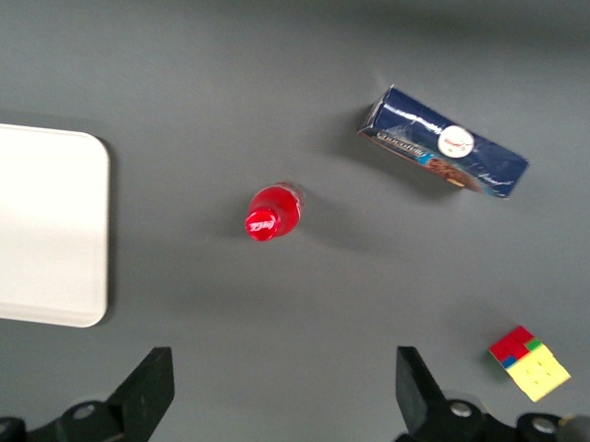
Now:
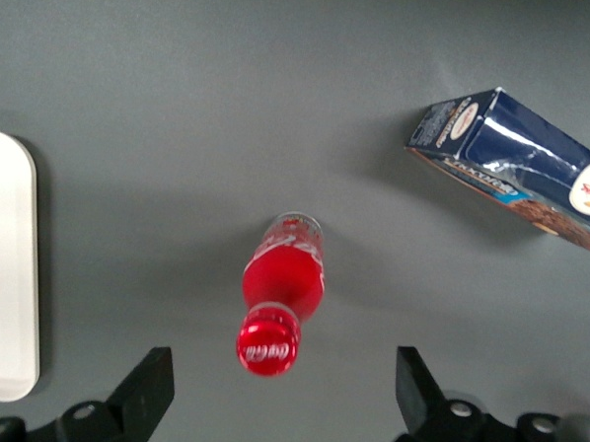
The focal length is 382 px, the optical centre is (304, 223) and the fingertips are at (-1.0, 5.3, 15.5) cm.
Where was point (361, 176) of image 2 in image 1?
[328, 154]
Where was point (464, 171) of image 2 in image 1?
[390, 142]
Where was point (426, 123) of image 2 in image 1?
[368, 115]
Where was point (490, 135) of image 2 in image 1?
[387, 113]
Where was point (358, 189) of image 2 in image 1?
[327, 163]
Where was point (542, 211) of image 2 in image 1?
[444, 166]
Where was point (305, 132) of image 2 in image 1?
[289, 125]
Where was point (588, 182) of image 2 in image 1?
[448, 137]
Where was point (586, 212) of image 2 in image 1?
[450, 155]
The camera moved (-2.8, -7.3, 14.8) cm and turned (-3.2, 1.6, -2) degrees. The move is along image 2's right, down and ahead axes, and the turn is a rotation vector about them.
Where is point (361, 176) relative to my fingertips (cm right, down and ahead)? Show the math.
In image 1: (328, 154)
Lens distortion: small
With the camera's turn undone = (328, 154) rotated by (3.2, -1.6, 2) degrees = (320, 133)
Parallax in y = 133 - 176 = -43 px
Pixels from centre = 133 - 223 = -90 px
Depth = (focal length * move down - pixels from centre * move ahead) / parallax = (382 * (-7.3) - (-90) * 14.8) / (-43) = (-2788.6 - (-1332)) / (-43) = -1456.6 / (-43) = 33.9 cm
Right of the camera = (x - centre x) * depth / focal length = (361 - 304) * 33.9 / 382 = 5.1 cm
Down from the camera = (y - centre y) * depth / focal length = (176 - 223) * 33.9 / 382 = -4.2 cm
Offset = (right, down, depth) - fingertips = (5.1, -4.2, 33.9) - (-1.0, 5.3, 15.5) = (6.1, -9.5, 18.4) cm
Is that point where the fingertips would close? no
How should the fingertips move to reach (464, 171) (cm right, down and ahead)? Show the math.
In image 1: (390, 142)
Lens distortion: small
With the camera's turn undone = (390, 142) rotated by (3.2, -1.6, 2) degrees = (383, 123)
Parallax in x = 383 - 464 = -81 px
Pixels from centre = 383 - 304 = 79 px
Depth = (focal length * move right - pixels from centre * move ahead) / parallax = (382 * (-2.8) - 79 * 14.8) / (-81) = (-1069.6 - 1169.2) / (-81) = -2238.8 / (-81) = 27.6 cm
Right of the camera = (x - centre x) * depth / focal length = (464 - 304) * 27.6 / 382 = 11.6 cm
Down from the camera = (y - centre y) * depth / focal length = (171 - 223) * 27.6 / 382 = -3.8 cm
Offset = (right, down, depth) - fingertips = (11.6, -3.8, 27.6) - (-1.0, 5.3, 15.5) = (12.6, -9.1, 12.1) cm
Is that point where the fingertips would close? no
